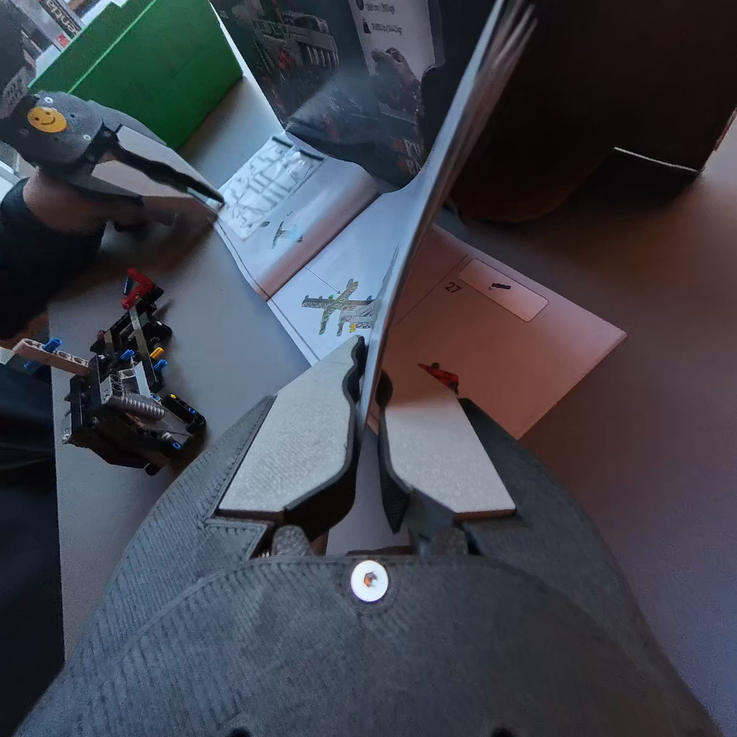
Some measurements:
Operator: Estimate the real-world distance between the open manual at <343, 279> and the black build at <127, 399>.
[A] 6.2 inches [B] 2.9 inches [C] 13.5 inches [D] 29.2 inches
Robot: [A]
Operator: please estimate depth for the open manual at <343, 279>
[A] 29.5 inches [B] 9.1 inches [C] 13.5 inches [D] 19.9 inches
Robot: [B]
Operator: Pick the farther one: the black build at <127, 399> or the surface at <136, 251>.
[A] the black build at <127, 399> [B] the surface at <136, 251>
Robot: [B]
